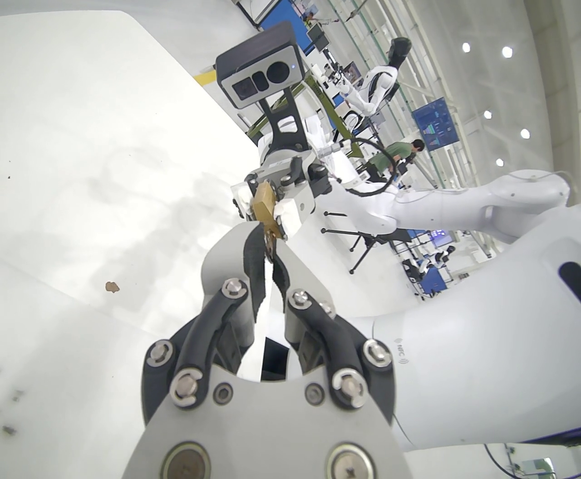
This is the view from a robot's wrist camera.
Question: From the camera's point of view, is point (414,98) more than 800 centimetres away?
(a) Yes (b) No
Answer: b

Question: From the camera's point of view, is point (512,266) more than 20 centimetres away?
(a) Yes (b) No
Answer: a

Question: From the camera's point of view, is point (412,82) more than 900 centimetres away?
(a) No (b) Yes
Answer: a

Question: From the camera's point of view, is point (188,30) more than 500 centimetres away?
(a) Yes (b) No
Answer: b

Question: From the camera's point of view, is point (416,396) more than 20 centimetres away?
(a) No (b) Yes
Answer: b

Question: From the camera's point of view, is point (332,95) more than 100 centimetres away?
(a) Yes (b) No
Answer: a

